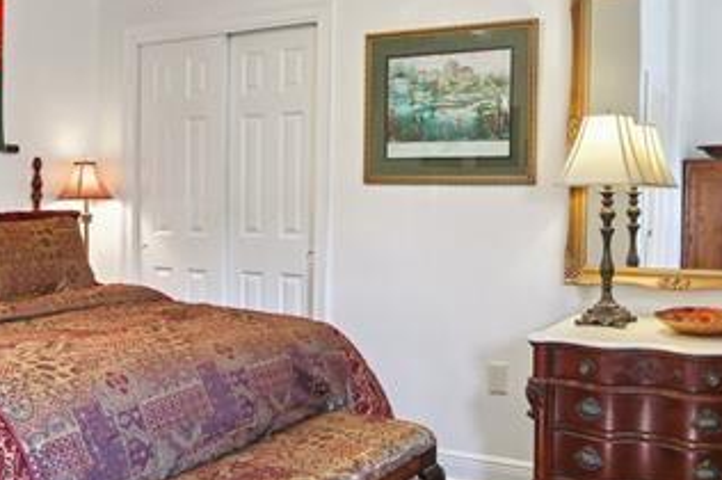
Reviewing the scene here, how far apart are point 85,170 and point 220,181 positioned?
781 mm

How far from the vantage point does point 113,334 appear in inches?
97.9

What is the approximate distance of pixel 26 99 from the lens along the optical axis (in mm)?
4214

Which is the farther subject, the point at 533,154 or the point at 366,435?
the point at 533,154

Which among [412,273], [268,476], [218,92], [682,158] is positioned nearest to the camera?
[268,476]

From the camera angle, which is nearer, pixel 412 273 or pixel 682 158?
pixel 682 158

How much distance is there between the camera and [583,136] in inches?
99.9

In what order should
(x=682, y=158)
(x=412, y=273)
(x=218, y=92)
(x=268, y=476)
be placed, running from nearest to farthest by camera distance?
1. (x=268, y=476)
2. (x=682, y=158)
3. (x=412, y=273)
4. (x=218, y=92)

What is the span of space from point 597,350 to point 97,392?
1.44 meters

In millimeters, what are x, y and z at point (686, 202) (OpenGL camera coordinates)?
(1234, 139, -2669)

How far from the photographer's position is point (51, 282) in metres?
3.44

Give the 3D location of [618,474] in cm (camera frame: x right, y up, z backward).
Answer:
(83, -75, -235)

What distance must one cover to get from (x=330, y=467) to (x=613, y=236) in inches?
54.6

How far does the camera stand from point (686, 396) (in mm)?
2208

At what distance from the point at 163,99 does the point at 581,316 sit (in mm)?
2738

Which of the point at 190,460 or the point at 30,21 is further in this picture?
the point at 30,21

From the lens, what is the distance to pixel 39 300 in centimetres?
307

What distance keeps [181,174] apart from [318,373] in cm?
204

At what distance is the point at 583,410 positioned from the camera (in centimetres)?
239

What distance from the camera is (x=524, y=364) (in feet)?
10.2

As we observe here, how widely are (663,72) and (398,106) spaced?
47.2 inches

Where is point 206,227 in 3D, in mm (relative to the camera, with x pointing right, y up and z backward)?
(-797, 78, -4227)

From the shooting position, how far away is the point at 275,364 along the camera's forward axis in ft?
8.24
